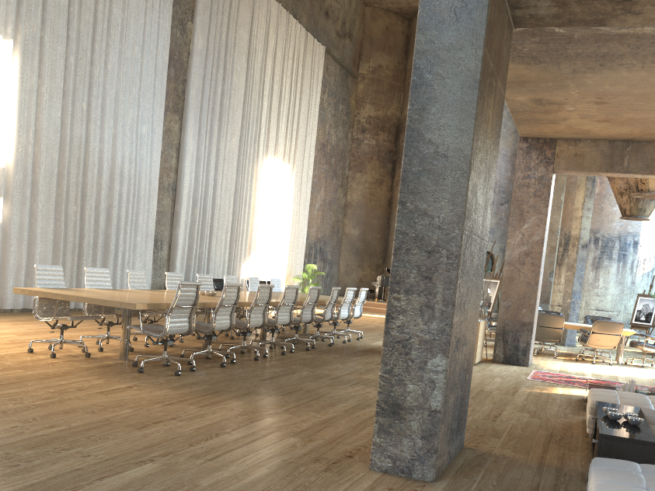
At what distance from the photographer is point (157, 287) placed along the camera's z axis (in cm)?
1596

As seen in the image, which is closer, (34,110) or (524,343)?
(524,343)

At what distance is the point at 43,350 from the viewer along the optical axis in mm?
8116

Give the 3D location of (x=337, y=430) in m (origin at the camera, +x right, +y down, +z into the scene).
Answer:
(0.08, 1.51, 5.46)

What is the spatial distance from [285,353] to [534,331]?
473 cm

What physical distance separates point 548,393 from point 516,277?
10.9 feet

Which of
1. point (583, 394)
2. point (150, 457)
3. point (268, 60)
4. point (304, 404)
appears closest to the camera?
point (150, 457)

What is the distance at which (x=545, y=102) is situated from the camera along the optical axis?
31.3 ft

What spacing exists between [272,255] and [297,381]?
13579mm

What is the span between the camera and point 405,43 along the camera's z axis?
1122 inches

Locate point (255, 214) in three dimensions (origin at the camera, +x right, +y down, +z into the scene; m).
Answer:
(-2.06, -0.87, 19.83)

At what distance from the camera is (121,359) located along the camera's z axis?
26.2 ft

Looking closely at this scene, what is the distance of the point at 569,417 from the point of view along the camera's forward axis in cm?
703

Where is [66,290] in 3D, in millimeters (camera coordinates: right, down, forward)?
(-3007, 522, 7933)

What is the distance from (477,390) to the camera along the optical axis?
829cm

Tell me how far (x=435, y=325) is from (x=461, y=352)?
540 mm

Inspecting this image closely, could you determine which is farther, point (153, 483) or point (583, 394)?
point (583, 394)

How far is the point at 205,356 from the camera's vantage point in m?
8.90

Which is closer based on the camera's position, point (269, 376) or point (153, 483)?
point (153, 483)

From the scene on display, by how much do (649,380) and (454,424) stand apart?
26.1ft

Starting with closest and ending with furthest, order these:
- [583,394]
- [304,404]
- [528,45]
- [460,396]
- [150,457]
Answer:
1. [150,457]
2. [460,396]
3. [304,404]
4. [528,45]
5. [583,394]

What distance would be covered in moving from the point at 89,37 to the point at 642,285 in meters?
19.2

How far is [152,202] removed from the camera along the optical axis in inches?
604
